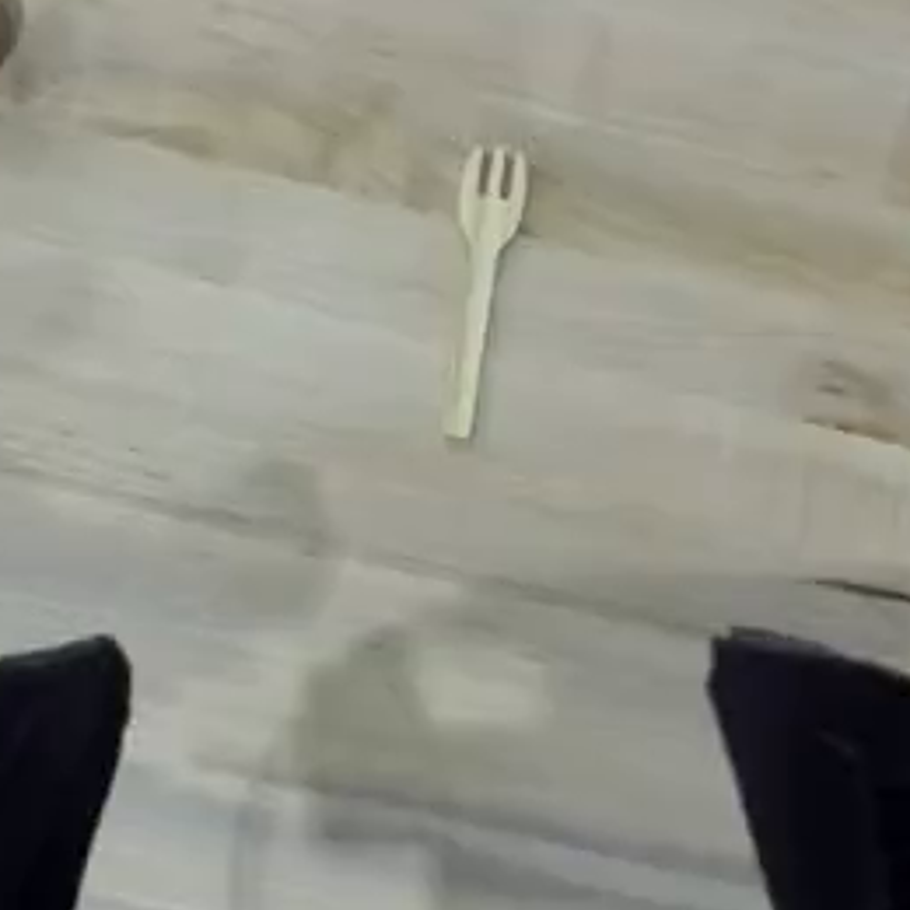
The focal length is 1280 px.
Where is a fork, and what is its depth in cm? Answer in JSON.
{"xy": [481, 278], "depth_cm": 48.8}
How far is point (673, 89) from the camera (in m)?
0.50
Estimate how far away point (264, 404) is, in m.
0.49
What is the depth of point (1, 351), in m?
0.48
